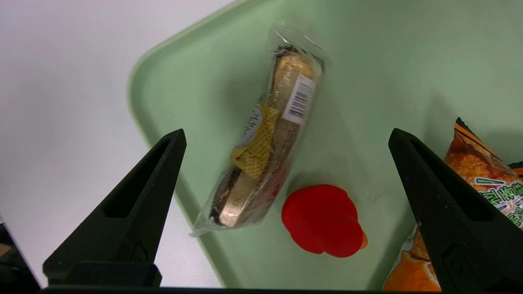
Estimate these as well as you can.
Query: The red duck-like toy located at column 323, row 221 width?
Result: roughly 4.4 centimetres
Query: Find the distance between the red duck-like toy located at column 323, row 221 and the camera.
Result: roughly 15.8 centimetres
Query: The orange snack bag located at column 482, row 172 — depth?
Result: roughly 13.3 centimetres
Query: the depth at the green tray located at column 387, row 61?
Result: roughly 17.8 centimetres
